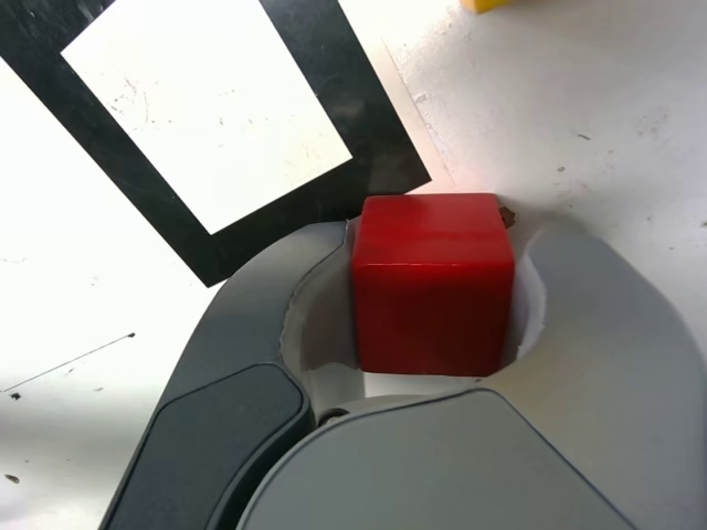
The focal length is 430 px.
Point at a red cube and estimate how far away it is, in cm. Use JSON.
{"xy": [433, 254], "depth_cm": 10.5}
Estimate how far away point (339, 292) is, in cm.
10.4
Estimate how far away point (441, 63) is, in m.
0.115
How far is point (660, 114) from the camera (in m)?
0.114
